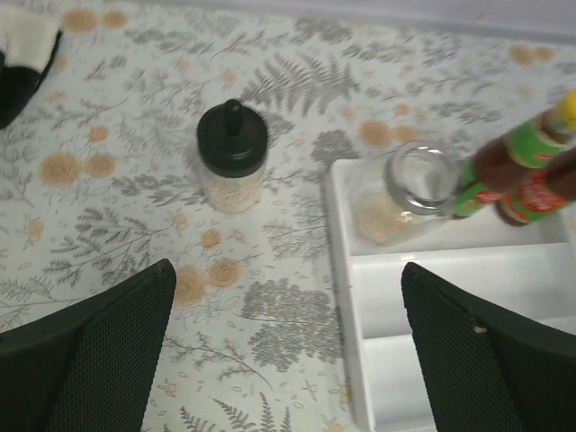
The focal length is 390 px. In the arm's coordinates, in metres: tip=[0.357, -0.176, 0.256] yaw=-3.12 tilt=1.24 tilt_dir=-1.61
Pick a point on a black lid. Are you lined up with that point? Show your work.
Black lid: at (230, 126)
Where the gripper would land if lowered vertically: (247, 328)
Offset right in the picture ~ -0.028 m
Offset up in the picture ~ 0.145 m
Picture right, in the arm's axes = (cos(yaw), sin(yaw)) = (cos(-3.12), sin(-3.12)) = (-1.000, -0.022)
Picture up, in the arm's axes = (-sin(yaw), cos(yaw)) = (0.022, -1.000)
Move = offset right * picture right + offset up * picture up = -0.028 * (-1.000, -0.022) + 0.145 * (0.022, -1.000) = (0.031, -0.144) m
New position = tip + move = (0.357, -0.176) + (0.031, -0.144) = (0.388, -0.320) m
Length of the move = sqrt(0.031**2 + (-0.144)**2) = 0.147 m
Lined up (within 0.02 m)? 0.147 >= 0.02, so no
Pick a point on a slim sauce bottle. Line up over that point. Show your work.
Slim sauce bottle: at (519, 152)
Where the gripper would land if lowered vertically: (247, 328)
Offset right in the picture ~ 0.219 m
Offset up in the picture ~ 0.138 m
Picture right, in the arm's axes = (cos(yaw), sin(yaw)) = (cos(-3.12), sin(-3.12)) = (-1.000, -0.022)
Picture up, in the arm's axes = (-sin(yaw), cos(yaw)) = (0.022, -1.000)
Move = offset right * picture right + offset up * picture up = 0.219 * (-1.000, -0.022) + 0.138 * (0.022, -1.000) = (-0.216, -0.143) m
New position = tip + move = (0.357, -0.176) + (-0.216, -0.143) = (0.141, -0.319) m
Length of the move = sqrt((-0.216)**2 + (-0.143)**2) = 0.259 m
Lined up before the move (within 0.02 m)? 0.259 >= 0.02, so no
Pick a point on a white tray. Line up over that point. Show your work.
White tray: at (511, 265)
Where the gripper would land if lowered vertically: (247, 328)
Offset right in the picture ~ 0.303 m
Offset up in the picture ~ 0.075 m
Picture right, in the arm's axes = (cos(yaw), sin(yaw)) = (cos(-3.12), sin(-3.12)) = (-1.000, -0.022)
Picture up, in the arm's axes = (-sin(yaw), cos(yaw)) = (0.022, -1.000)
Move = offset right * picture right + offset up * picture up = 0.303 * (-1.000, -0.022) + 0.075 * (0.022, -1.000) = (-0.301, -0.082) m
New position = tip + move = (0.357, -0.176) + (-0.301, -0.082) = (0.056, -0.258) m
Length of the move = sqrt((-0.301)**2 + (-0.082)**2) = 0.312 m
Lined up before the move (within 0.02 m)? 0.312 >= 0.02, so no
